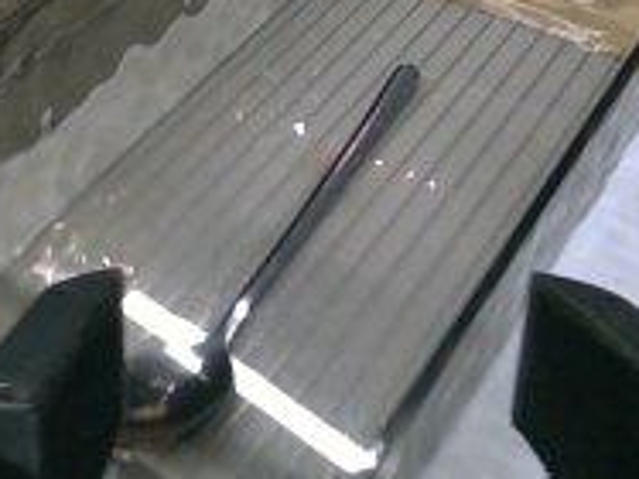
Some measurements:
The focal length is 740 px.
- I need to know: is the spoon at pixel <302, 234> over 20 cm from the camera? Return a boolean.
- true
